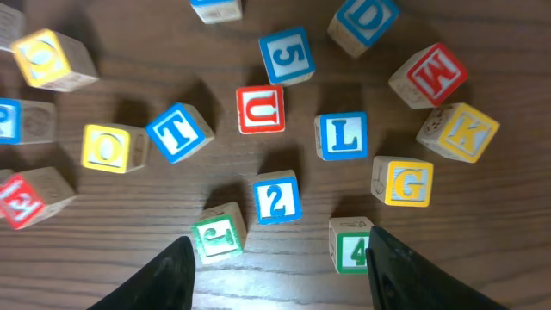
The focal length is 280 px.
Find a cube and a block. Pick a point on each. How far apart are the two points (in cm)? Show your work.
Cube: at (52, 56), depth ≈ 18.1 cm
Block: at (287, 57), depth ≈ 17.9 cm
Offset across the image ≈ 15.4 cm
Depth offset = 18.1 - 17.9 = 0.2 cm
Distance = sqrt(offset across the image^2 + depth offset^2) = sqrt(15.4^2 + 0.2^2) = 15.4 cm
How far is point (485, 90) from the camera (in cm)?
21.1
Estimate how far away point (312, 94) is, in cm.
21.2
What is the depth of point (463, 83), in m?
0.210
